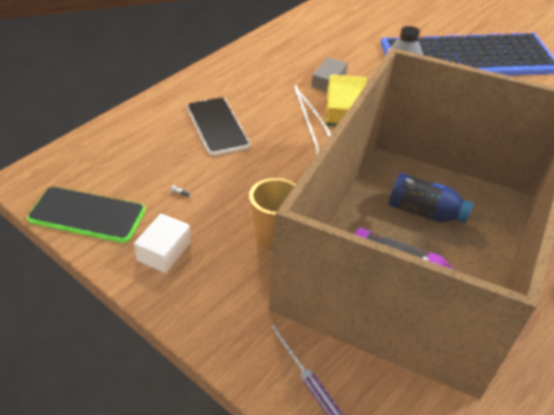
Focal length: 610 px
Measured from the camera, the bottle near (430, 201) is 34.0 inches away.
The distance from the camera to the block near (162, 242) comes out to 31.1 inches.
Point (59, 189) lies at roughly 35.2 inches from the camera.
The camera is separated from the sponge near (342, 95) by 41.3 inches.
